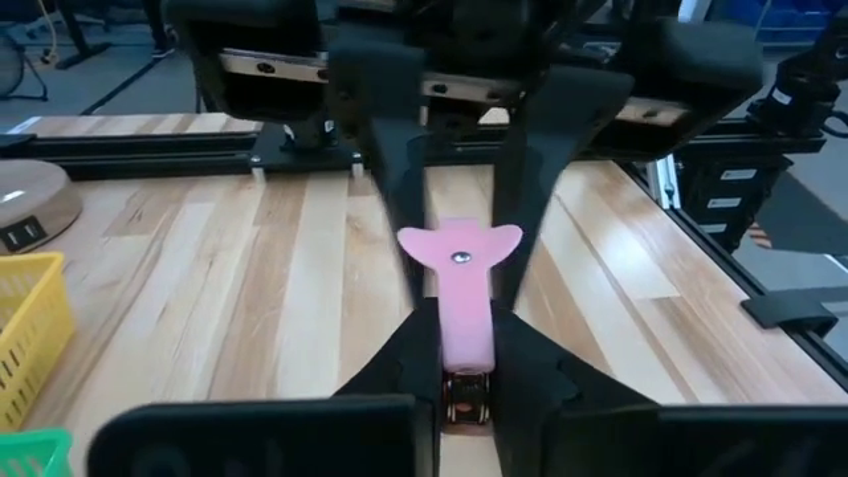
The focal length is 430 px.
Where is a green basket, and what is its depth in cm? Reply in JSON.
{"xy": [33, 451], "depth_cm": 17.9}
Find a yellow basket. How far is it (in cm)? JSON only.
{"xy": [36, 318], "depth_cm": 24.7}
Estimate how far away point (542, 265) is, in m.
0.362
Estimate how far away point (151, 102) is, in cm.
283.7
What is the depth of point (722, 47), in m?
0.136
